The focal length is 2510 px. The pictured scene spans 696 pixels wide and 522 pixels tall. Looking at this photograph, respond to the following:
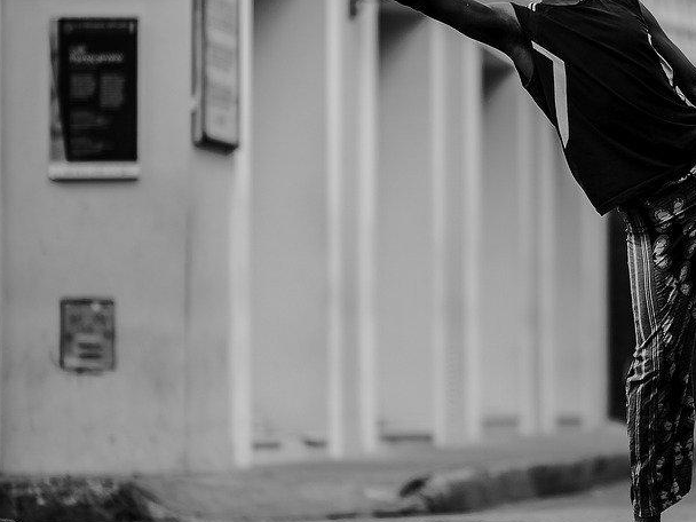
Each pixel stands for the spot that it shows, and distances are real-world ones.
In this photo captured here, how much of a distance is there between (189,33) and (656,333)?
16.6ft

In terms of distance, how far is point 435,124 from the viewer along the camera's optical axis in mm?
17615

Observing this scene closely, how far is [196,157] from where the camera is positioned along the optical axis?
12.2 meters

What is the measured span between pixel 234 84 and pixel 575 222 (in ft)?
35.0

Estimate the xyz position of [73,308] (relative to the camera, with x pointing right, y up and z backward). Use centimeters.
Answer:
(-130, -23, -1207)

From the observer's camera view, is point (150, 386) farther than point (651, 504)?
Yes

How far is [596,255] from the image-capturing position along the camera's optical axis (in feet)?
76.1

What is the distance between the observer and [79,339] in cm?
1206

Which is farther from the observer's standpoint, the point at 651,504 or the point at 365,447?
the point at 365,447

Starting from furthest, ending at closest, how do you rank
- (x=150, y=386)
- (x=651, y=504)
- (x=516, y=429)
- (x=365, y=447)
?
(x=516, y=429) → (x=365, y=447) → (x=150, y=386) → (x=651, y=504)

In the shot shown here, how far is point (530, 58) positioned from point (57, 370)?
5.10m

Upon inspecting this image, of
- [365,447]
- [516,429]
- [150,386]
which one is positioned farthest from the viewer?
[516,429]

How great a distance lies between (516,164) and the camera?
20.7m

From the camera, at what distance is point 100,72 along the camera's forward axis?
12.0m

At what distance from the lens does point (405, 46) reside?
58.3 ft

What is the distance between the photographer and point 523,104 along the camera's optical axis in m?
21.1

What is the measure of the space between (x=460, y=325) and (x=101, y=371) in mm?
6471

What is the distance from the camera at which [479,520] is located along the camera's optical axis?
11515 millimetres

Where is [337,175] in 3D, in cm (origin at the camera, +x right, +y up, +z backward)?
(-6, 50, -1484)

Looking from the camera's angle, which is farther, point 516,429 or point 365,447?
point 516,429

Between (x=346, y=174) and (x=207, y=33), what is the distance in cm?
315

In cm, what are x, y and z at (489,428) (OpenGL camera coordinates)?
(113, -134, -2007)

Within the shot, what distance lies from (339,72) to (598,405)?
843 cm
